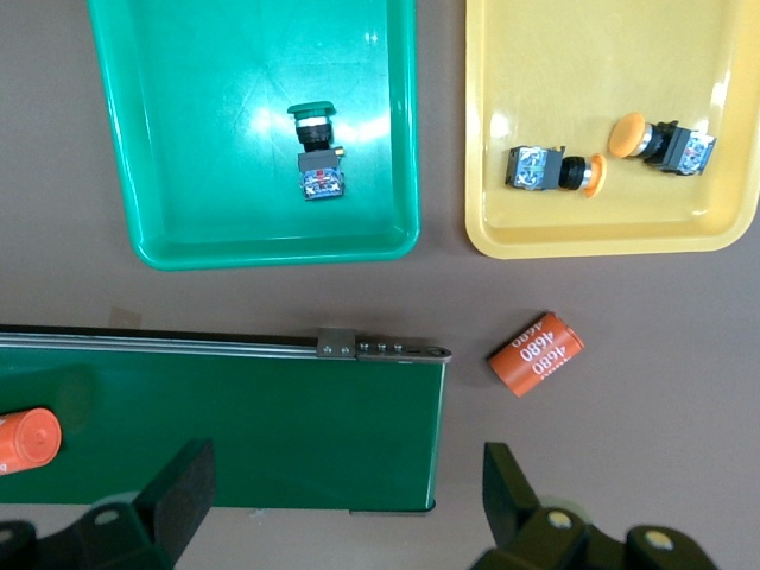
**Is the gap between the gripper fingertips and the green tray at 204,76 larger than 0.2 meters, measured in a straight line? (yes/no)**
Yes

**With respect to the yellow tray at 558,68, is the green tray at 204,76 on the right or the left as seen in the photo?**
Left

